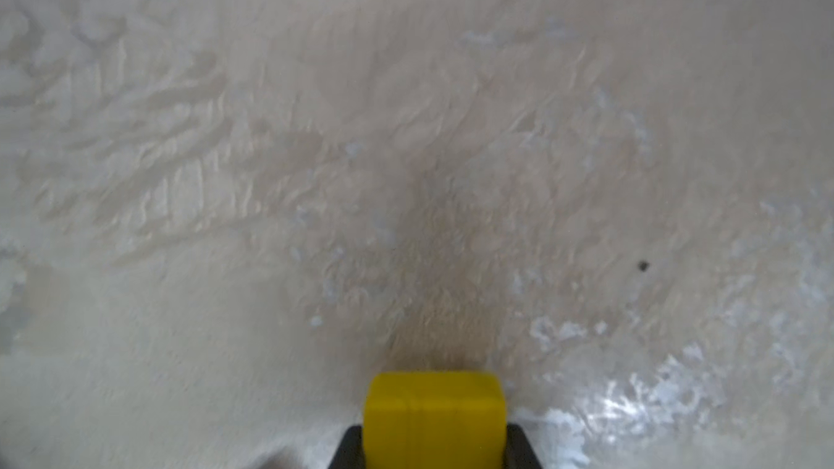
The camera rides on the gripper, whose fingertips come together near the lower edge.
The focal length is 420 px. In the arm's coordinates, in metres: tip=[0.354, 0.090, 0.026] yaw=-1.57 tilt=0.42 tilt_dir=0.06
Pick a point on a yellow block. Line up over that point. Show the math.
Yellow block: at (434, 462)
Spot straight below the gripper: (441, 457)
Offset right in the picture ≈ -0.001 m
Offset up in the picture ≈ 0.007 m
Picture right, in the arm's axes = (cos(yaw), sin(yaw)) = (cos(-1.57), sin(-1.57)) = (0.001, -1.000)
Picture up, in the arm's axes = (-sin(yaw), cos(yaw)) = (1.000, 0.001)
Move = offset right × picture right + offset up × picture up = -0.001 × (0.001, -1.000) + 0.007 × (1.000, 0.001) = (0.007, 0.001) m
Target = tip + move = (0.354, 0.090) + (0.007, 0.001) = (0.361, 0.091) m
Length of the move = √(0.007² + 0.001²) = 0.007 m
Already lined up (within 0.02 m)? 0.007 < 0.02, so yes
